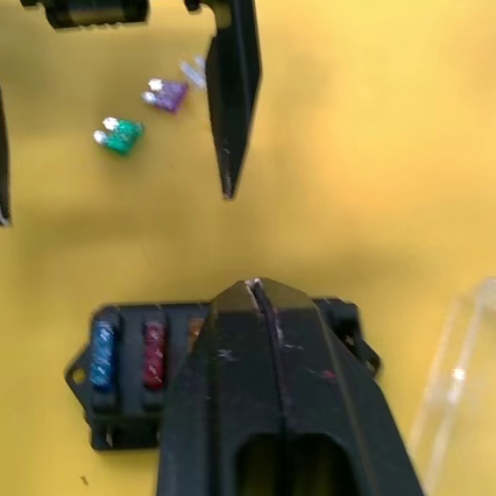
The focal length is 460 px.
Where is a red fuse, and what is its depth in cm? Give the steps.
Pixel: (155, 335)
Opposite edges: (153, 389), (155, 322)
Apparent size = √((155 - 153)² + (389 - 322)²) = 67 px
True size ≈ 2.1 cm
Distance from the camera = focal length · true size / apparent size = 460 · 2.1 / 67 = 14.4 cm
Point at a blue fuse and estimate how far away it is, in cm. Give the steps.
Pixel: (103, 338)
Opposite edges: (101, 390), (104, 322)
Apparent size = √((104 - 101)² + (390 - 322)²) = 68 px
True size ≈ 2.1 cm
Distance from the camera = focal length · true size / apparent size = 460 · 2.1 / 68 = 14.2 cm
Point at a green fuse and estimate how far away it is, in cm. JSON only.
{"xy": [121, 135], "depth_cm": 20.6}
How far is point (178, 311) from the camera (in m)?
0.156
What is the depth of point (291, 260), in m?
0.188
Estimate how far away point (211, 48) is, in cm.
15.6
